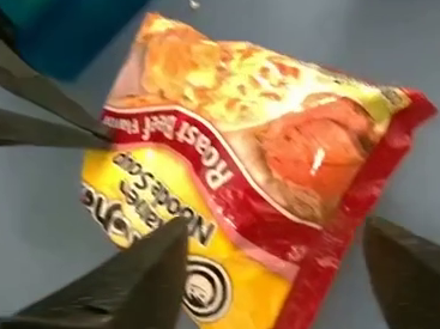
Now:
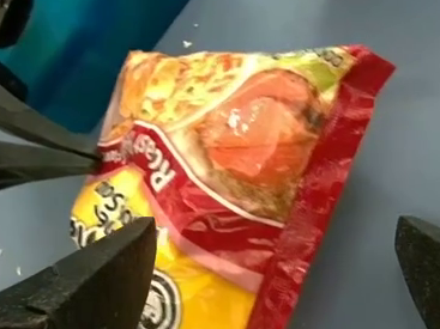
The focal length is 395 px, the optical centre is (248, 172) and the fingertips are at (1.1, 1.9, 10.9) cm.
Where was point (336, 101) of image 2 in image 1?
[386, 132]
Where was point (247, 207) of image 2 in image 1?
[295, 211]
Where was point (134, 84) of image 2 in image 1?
[164, 58]
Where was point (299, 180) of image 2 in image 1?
[343, 193]
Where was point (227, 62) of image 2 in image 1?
[281, 68]
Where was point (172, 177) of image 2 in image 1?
[229, 178]
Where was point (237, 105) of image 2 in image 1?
[301, 122]
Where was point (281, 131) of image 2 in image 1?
[338, 152]
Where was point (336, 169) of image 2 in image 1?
[373, 187]
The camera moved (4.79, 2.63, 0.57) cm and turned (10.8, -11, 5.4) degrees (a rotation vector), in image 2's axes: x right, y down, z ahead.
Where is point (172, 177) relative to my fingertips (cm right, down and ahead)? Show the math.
Same point in image 1: (229, 178)
Lens distortion: small
Without the rotation = (229, 178) rotated by (-10.8, 11, -5.4) degrees = (310, 252)
Disparity in x = 310 - 172 = 138 px
Pixels from centre = 310 - 248 = 62 px
Depth = (focal length * move right - pixels from centre * move ahead) / disparity = (395 * 4.79 - 62 * 0.57) / 138 = (1892.05 - 35.34) / 138 = 1856.71 / 138 = 13.5 cm
Right of the camera = (x - centre x) * depth / focal length = (172 - 248) * 13.5 / 395 = -2.6 cm
Down from the camera = (y - centre y) * depth / focal length = (177 - 172) * 13.5 / 395 = 0.2 cm
Offset = (right, down, depth) - fingertips = (-2.6, 0.2, 13.5) - (1.1, 1.9, 10.9) = (-3.7, -1.7, 2.6) cm
Would the fingertips close on that exact spot? no
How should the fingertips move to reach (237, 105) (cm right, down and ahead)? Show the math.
Same point in image 1: (301, 122)
Lens distortion: small
Without the rotation = (301, 122) rotated by (-10.8, 11, -5.4) degrees = (379, 188)
Disparity in x = 379 - 237 = 142 px
Pixels from centre = 379 - 248 = 131 px
Depth = (focal length * move right - pixels from centre * move ahead) / disparity = (395 * 4.79 - 131 * 0.57) / 142 = (1892.05 - 74.67) / 142 = 1817.38 / 142 = 12.8 cm
Right of the camera = (x - centre x) * depth / focal length = (237 - 248) * 12.8 / 395 = -0.4 cm
Down from the camera = (y - centre y) * depth / focal length = (105 - 172) * 12.8 / 395 = -2.2 cm
Offset = (right, down, depth) - fingertips = (-0.4, -2.2, 12.8) - (1.1, 1.9, 10.9) = (-1.5, -4.1, 1.9) cm
Would the fingertips close on that exact spot? no
